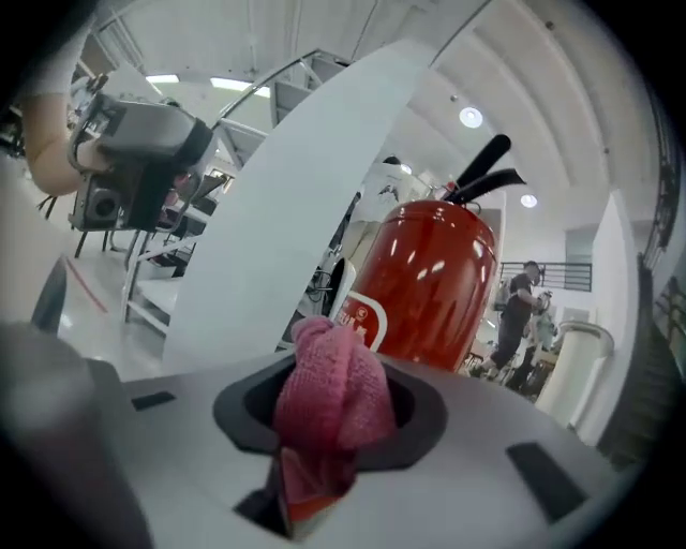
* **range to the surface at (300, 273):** 388 mm
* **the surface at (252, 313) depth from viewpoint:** 356 mm
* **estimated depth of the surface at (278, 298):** 375 mm
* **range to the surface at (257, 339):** 362 mm
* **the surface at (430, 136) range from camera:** 3711 mm
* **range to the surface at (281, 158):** 346 mm
